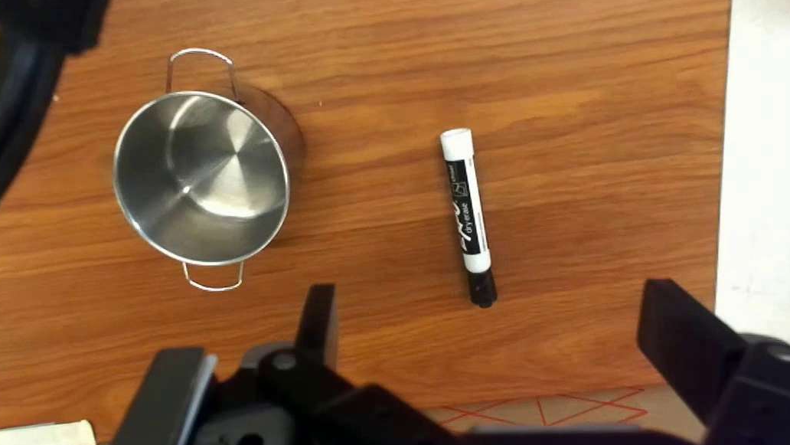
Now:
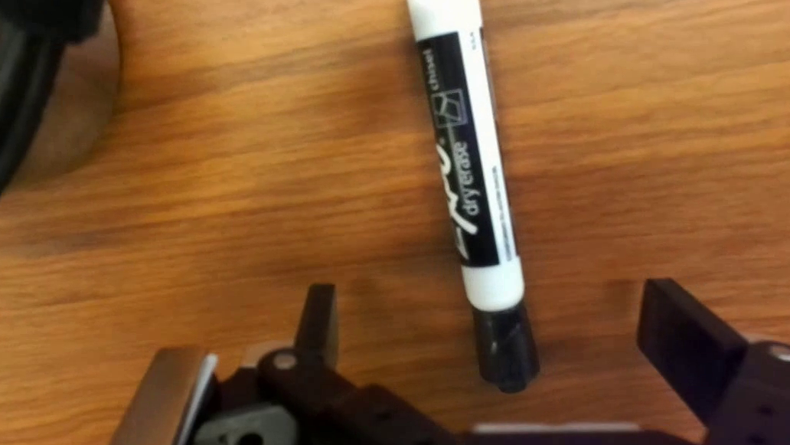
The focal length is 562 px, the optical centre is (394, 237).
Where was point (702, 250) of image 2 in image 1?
[569, 242]
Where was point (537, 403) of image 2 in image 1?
[497, 312]
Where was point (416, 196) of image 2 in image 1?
[441, 221]
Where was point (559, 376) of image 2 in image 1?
[507, 299]
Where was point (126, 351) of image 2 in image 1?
[295, 296]
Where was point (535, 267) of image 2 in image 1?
[496, 251]
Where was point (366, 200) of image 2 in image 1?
[418, 222]
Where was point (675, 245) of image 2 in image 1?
[558, 240]
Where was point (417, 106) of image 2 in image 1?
[443, 181]
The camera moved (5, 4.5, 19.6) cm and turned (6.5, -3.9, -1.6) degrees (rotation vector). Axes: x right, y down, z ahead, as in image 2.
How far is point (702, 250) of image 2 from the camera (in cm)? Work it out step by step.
In image 1: (569, 242)
Lens distortion: small
Without the rotation = (569, 242) rotated by (-6.5, 3.9, 1.6) degrees = (612, 313)
Disparity in x = 612 − 702 = -90 px
Pixels from centre = 612 − 394 = 218 px
Depth = (focal length × move right − pixels from centre × move ahead) / disparity = (562 × 5 − 218 × 19.6) / (-90) = (2810 − 4272.8) / (-90) = -1462.8 / (-90) = 16.3 cm
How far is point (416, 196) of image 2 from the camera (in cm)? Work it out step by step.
In image 1: (441, 221)
Lens distortion: small
Without the rotation = (441, 221) rotated by (-6.5, 3.9, 1.6) degrees = (480, 287)
Disparity in y = 287 − 196 = 91 px
Pixels from centre = 287 − 237 = 50 px
Depth = (focal length × move down − pixels from centre × move ahead) / disparity = (562 × 4.5 − 50 × 19.6) / 91 = (2529 − 980) / 91 = 1549 / 91 = 17.0 cm
